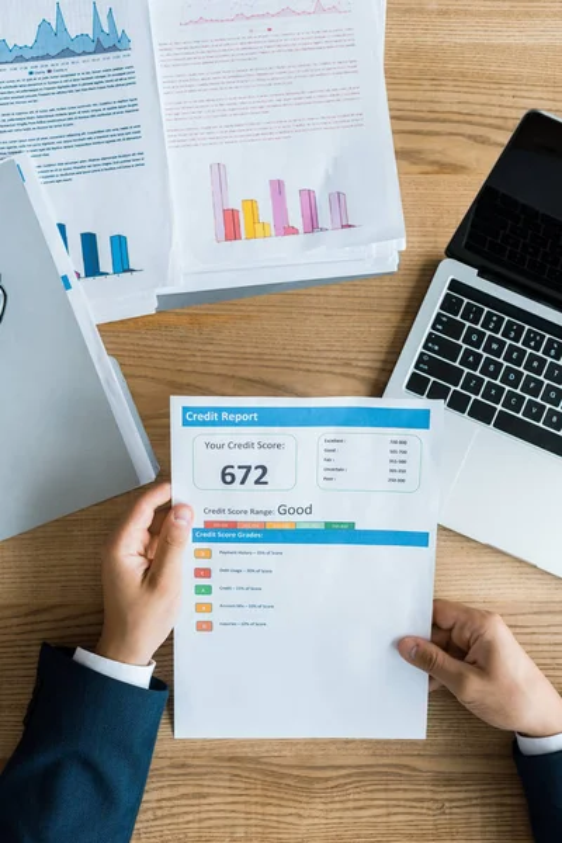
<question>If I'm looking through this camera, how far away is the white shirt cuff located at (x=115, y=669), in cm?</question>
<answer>118.2 centimeters.</answer>
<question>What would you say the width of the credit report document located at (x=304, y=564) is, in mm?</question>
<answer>217 millimeters.</answer>
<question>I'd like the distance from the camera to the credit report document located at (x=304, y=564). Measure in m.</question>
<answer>1.208 meters.</answer>
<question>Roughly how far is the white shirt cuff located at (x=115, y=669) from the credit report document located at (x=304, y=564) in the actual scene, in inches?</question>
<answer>7.3 inches.</answer>
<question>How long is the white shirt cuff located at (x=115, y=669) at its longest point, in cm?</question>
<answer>6.8 centimeters.</answer>
